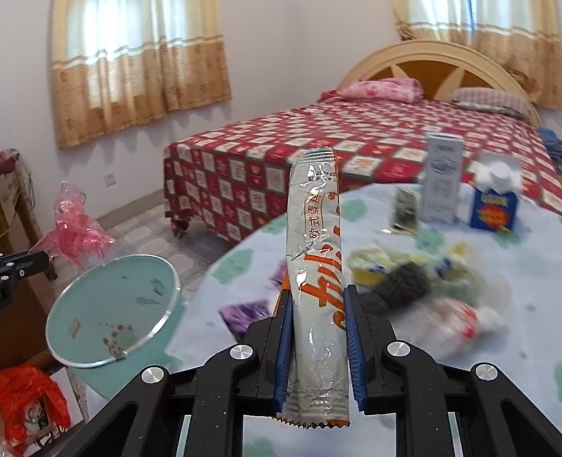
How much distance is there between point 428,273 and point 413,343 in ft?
0.244

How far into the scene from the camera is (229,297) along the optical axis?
0.303 meters

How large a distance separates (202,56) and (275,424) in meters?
2.601

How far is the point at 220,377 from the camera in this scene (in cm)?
6.8

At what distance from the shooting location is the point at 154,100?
193.2cm

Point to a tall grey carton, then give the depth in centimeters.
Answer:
[443, 179], 36.3 centimeters

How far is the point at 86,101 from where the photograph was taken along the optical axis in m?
1.575

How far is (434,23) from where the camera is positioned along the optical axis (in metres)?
1.803

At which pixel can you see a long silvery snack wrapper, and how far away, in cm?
(316, 272), 12.0 cm

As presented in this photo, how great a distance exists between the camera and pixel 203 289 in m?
0.324

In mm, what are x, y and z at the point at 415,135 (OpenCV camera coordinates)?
(468, -330, 920)

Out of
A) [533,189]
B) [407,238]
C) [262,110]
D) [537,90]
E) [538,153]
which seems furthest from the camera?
[262,110]

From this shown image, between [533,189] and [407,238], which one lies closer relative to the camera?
[407,238]

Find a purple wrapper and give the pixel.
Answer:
(242, 314)

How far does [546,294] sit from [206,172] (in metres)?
1.198

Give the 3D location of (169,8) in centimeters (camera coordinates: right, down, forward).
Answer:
(-95.1, -171.8, 172.2)

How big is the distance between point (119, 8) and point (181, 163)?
4.819 feet

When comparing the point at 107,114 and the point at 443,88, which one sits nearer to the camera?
the point at 107,114

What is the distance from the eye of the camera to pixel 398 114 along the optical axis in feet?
4.630

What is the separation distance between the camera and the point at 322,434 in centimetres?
16.3

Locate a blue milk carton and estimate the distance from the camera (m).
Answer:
(496,203), 0.330 m
